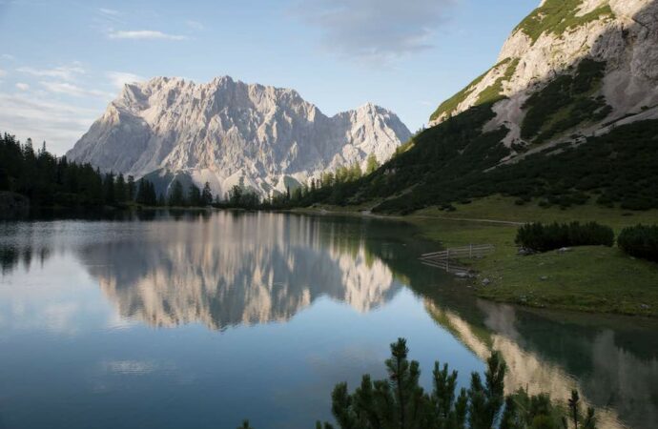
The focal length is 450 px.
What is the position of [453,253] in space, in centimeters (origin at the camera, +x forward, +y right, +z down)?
(4784, 1320, 410)

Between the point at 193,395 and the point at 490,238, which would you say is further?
the point at 490,238

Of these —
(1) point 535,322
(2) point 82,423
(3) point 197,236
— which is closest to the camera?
(2) point 82,423

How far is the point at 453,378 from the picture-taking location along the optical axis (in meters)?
8.86

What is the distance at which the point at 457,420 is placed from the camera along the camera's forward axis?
7.56 meters

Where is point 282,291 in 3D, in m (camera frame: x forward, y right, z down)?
(33.12, -3.40, 5.64)

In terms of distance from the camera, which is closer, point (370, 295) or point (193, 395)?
point (193, 395)

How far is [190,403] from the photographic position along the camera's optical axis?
582 inches

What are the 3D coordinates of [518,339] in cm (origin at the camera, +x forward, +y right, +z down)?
(2142, 899, 595)

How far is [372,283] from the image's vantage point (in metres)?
36.8

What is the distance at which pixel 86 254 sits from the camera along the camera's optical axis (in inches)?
1873

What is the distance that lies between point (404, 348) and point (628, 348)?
689 inches

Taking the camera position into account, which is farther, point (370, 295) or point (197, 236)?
point (197, 236)

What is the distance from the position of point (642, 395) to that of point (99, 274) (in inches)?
1434

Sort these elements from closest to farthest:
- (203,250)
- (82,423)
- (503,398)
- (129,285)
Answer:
(503,398)
(82,423)
(129,285)
(203,250)

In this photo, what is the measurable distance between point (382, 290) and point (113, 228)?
61.3 meters

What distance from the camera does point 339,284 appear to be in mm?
36562

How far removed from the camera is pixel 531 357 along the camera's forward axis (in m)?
19.3

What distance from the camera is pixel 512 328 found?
23297mm

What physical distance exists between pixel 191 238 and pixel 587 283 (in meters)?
51.6

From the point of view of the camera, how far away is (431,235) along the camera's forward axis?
6981 centimetres

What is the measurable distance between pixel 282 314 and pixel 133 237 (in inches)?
1763

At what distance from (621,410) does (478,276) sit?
21.6m
